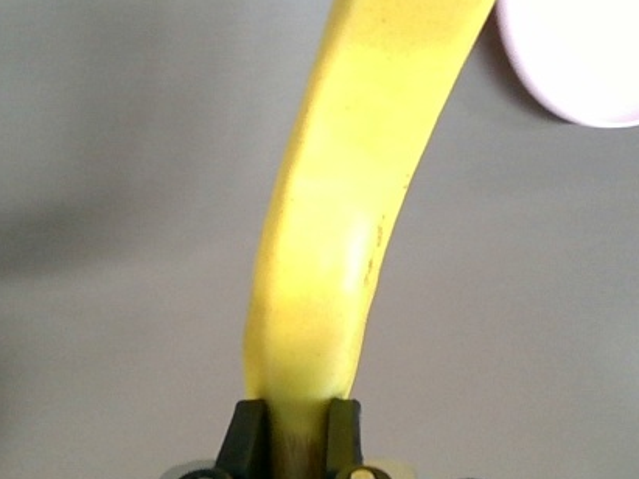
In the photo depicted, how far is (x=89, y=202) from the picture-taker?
331 mm

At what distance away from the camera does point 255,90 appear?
0.328 meters

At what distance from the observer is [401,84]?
120 millimetres

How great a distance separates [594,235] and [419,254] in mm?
141

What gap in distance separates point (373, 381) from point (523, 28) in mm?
257

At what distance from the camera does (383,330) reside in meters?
0.421

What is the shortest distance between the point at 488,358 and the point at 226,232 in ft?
0.756

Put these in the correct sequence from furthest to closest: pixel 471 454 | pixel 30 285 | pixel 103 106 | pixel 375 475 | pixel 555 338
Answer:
pixel 471 454 > pixel 555 338 > pixel 30 285 > pixel 103 106 > pixel 375 475

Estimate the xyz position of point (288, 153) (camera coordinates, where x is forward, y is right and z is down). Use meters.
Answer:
(0.130, -0.007, -0.019)

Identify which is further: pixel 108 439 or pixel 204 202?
pixel 108 439

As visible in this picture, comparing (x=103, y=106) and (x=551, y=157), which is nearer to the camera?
(x=103, y=106)

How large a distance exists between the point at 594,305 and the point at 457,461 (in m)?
0.168

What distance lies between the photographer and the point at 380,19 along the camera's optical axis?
0.113 metres

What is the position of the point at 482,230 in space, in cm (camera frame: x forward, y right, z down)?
(40.8, 11.1, -0.6)

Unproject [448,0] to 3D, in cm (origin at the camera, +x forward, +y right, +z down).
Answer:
(11.2, 2.5, -4.6)

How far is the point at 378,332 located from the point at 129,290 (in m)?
0.168

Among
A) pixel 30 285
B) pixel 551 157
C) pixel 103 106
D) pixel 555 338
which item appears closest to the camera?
pixel 103 106

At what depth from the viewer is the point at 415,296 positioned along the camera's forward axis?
0.416 metres

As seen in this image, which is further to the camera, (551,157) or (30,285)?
(551,157)

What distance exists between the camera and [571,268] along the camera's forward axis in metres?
0.443

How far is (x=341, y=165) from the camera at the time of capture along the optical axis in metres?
0.127

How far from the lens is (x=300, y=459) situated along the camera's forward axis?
14.1 centimetres

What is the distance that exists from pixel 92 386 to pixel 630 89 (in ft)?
1.282
